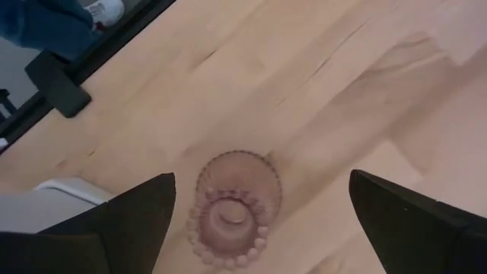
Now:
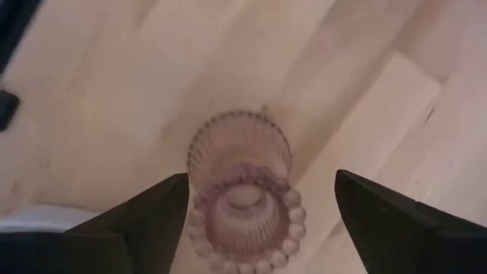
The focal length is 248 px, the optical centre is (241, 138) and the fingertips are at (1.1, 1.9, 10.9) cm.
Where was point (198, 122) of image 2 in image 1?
[214, 152]
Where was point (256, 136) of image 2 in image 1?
[256, 173]
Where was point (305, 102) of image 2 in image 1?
[307, 156]
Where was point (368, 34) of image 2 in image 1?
[366, 119]
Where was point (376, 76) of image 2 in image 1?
[367, 153]
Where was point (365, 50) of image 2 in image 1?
[362, 130]
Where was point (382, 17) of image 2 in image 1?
[380, 107]
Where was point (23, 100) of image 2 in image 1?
[94, 100]
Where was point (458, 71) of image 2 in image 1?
[437, 167]
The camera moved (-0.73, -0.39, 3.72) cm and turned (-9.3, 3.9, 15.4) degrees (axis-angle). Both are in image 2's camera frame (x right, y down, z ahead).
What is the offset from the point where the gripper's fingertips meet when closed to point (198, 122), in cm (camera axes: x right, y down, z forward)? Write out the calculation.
Match in image 1: (214, 152)
Lens distortion: small
Without the rotation = (214, 152) rotated by (9.3, -3.9, -15.4) degrees = (196, 121)
Disparity in x = 196 − 198 = -2 px, too small to triangulate
Depth ≈ 16.4 cm
Right of the camera = (x − centre x) × depth / focal length = (198 − 241) × 16.4 / 248 = -2.8 cm
Down from the camera = (y − centre y) × depth / focal length = (122 − 138) × 16.4 / 248 = -1.1 cm
Offset = (right, down, depth) − fingertips = (-2.8, -1.1, 16.4) − (1.1, 1.9, 10.9) = (-3.9, -3.0, 5.5) cm
Would the fingertips close on that exact spot? no
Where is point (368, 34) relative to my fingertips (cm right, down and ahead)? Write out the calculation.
Match in image 1: (366, 119)
Lens distortion: small
Without the rotation = (366, 119) rotated by (9.3, -3.9, -15.4) degrees = (335, 48)
Disparity in x = 335 − 368 = -33 px
Pixels from centre = 335 − 241 = 94 px
Depth = (focal length × move right − pixels from centre × move ahead) / disparity = (248 × (-0.73) − 94 × 3.72) / (-33) = (-181.04 − 349.68) / (-33) = -530.72 / (-33) = 16.1 cm
Right of the camera = (x − centre x) × depth / focal length = (368 − 241) × 16.1 / 248 = 8.2 cm
Down from the camera = (y − centre y) × depth / focal length = (34 − 138) × 16.1 / 248 = -6.8 cm
Offset = (right, down, depth) − fingertips = (8.2, -6.8, 16.1) − (1.1, 1.9, 10.9) = (7.1, -8.7, 5.2) cm
Would the fingertips close on that exact spot? no
